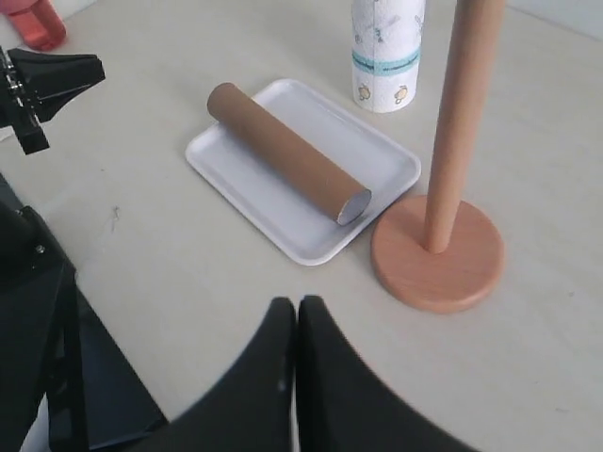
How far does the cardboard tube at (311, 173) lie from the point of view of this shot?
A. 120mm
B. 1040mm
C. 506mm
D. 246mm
C
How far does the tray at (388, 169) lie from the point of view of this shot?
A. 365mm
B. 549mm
B
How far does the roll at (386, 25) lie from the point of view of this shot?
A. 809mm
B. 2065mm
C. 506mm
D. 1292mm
C
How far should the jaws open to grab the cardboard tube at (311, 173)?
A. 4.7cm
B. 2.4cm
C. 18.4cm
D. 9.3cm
A
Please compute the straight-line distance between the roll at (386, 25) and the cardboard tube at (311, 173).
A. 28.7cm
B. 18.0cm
B
